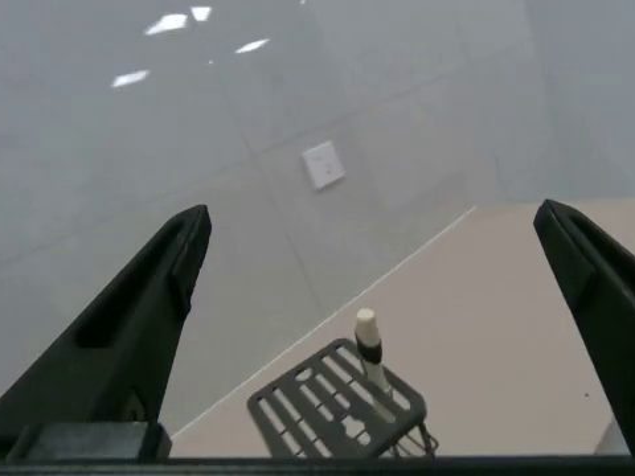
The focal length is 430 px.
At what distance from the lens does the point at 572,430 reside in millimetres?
519

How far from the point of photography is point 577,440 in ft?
1.654

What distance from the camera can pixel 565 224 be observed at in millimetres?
110

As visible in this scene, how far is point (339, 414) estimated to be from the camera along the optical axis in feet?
1.243
